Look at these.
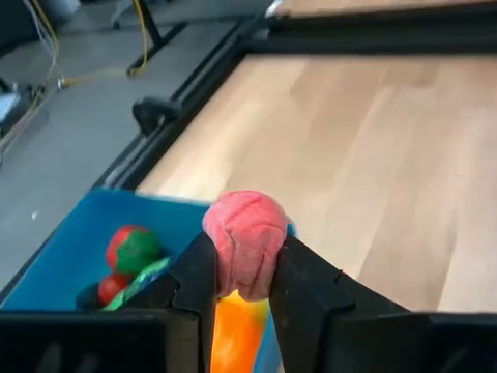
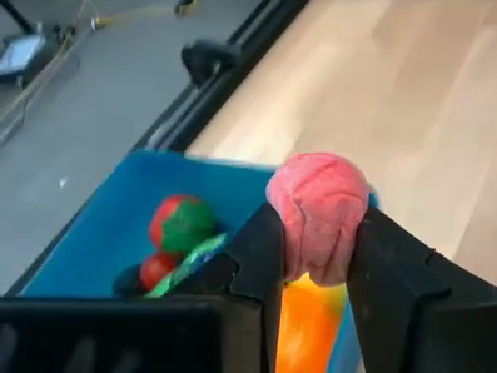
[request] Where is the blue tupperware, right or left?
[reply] left
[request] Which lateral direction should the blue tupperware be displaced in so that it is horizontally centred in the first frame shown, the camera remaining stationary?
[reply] right
